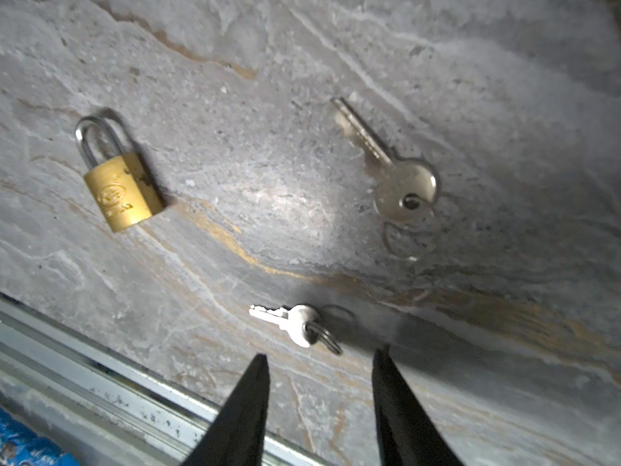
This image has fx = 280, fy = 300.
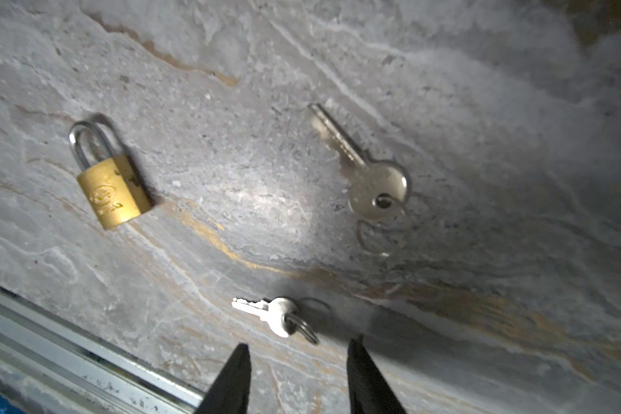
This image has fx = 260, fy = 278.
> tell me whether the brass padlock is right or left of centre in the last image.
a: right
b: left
b
